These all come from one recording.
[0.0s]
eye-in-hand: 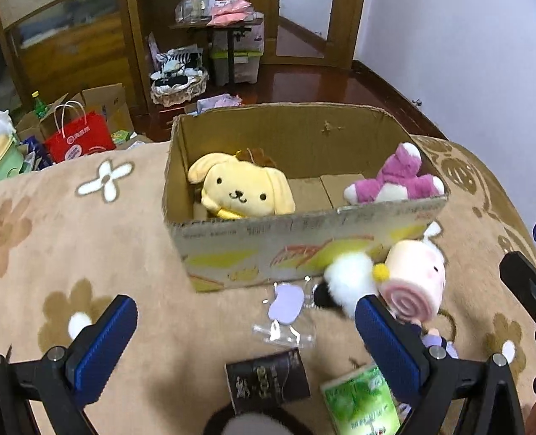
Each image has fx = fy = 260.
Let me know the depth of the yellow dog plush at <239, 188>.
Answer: I'd estimate 25.3 centimeters.
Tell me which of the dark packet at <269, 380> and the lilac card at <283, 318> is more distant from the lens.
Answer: The lilac card is further away.
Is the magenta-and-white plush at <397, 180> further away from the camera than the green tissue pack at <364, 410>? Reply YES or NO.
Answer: YES
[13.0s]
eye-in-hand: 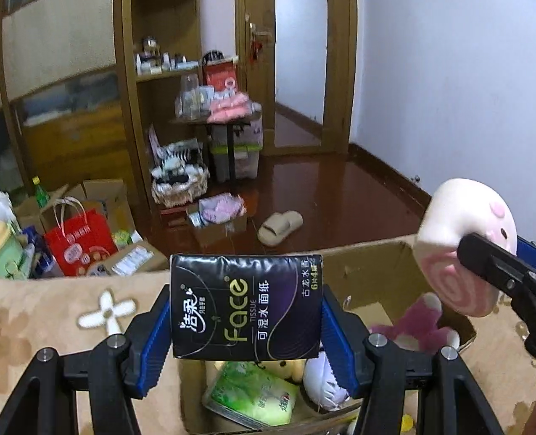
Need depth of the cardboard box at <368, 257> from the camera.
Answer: I'd say 26.4 centimeters.
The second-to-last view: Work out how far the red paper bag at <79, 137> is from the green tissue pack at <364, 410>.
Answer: I'd say 99.1 centimeters.
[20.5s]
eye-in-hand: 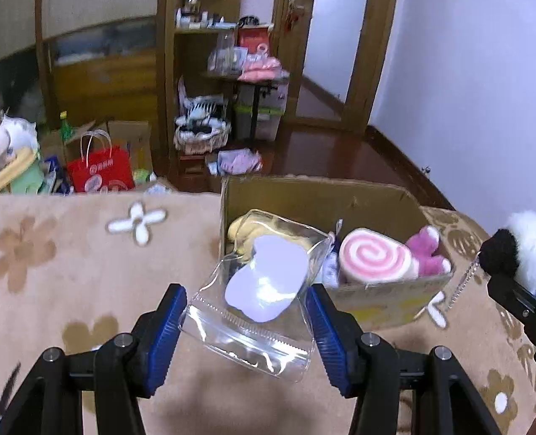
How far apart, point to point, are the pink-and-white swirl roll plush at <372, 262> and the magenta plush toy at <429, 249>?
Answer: I'd say 8.2 centimeters.
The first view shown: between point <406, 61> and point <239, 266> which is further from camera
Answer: Point <406, 61> is the more distant one.
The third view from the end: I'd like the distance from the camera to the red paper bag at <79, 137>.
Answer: About 68.3 centimeters from the camera.
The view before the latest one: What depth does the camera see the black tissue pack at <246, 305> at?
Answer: I'd estimate 9.4 centimeters.
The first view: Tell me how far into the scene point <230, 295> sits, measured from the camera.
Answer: Estimated at 24.2 centimeters.
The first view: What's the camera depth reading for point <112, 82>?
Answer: Looks like 99.8 centimeters.
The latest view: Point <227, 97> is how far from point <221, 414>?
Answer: Around 150.8 centimeters, point to point.
